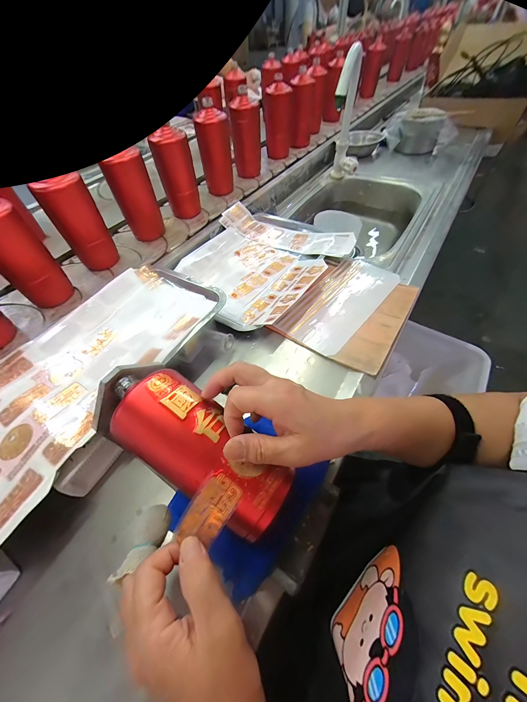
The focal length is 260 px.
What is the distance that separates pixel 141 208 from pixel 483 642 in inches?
29.12

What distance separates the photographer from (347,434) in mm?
207

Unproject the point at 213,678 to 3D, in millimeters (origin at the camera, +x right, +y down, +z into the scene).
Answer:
(-29, 190, 149)

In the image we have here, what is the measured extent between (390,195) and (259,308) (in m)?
0.601

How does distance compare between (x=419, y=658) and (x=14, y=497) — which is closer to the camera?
(x=419, y=658)

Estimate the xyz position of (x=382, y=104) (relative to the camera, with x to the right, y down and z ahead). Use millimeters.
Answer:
(461, -956, 1003)

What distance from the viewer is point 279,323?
0.464 metres

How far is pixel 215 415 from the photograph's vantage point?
241 mm

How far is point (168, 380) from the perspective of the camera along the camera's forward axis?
0.821 feet

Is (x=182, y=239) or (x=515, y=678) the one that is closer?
(x=515, y=678)

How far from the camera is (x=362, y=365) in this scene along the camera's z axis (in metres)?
0.394

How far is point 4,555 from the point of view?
0.291 meters

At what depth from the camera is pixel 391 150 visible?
853 mm

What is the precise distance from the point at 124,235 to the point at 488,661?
0.806 meters

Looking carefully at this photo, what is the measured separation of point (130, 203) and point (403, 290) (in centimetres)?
58.2

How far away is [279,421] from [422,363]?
40.38 inches

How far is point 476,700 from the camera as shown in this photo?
13.5 cm

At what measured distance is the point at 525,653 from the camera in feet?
0.430

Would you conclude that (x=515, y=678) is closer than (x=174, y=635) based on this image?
Yes

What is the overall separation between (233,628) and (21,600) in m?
0.268

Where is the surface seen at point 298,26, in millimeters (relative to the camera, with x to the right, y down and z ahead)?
(233, -2172, 1729)

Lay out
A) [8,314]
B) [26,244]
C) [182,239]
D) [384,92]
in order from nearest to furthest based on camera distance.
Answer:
[26,244], [8,314], [182,239], [384,92]

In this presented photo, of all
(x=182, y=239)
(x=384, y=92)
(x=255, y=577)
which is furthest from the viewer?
(x=384, y=92)
